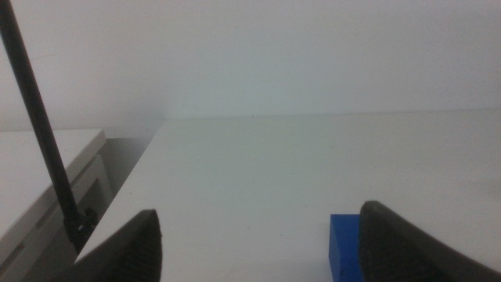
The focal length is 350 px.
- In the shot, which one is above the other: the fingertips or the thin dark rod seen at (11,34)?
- the thin dark rod seen at (11,34)
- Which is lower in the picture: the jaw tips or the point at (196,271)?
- the point at (196,271)
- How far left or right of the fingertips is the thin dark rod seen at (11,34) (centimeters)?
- 25.3 centimeters to the left
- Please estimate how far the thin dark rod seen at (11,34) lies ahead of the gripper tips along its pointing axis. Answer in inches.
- 11.4 inches
